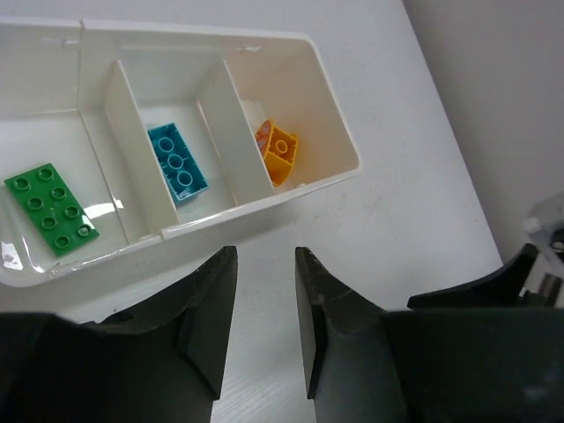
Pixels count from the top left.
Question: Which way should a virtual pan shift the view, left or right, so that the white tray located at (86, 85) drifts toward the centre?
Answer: left

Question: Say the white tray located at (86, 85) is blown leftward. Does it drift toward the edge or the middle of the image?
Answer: the edge

